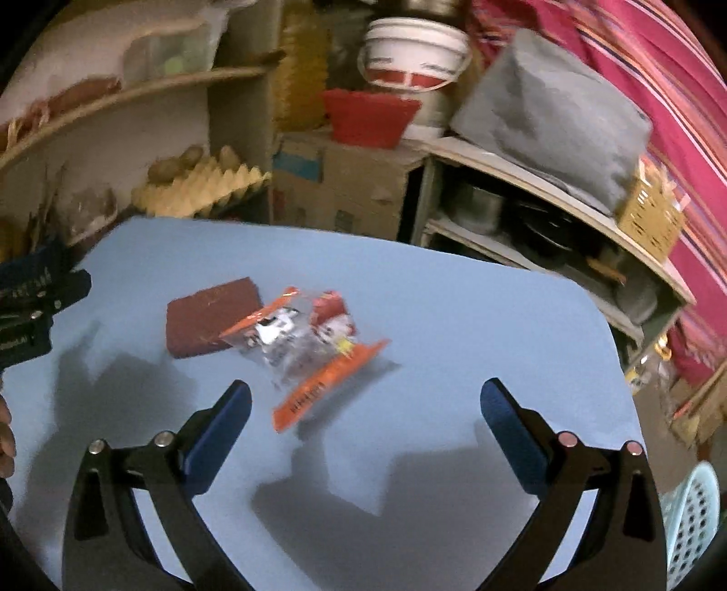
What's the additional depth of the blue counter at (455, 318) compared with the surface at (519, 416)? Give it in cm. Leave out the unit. 16.6
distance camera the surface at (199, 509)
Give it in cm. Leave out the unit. 10.7
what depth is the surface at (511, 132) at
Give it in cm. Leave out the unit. 54.0
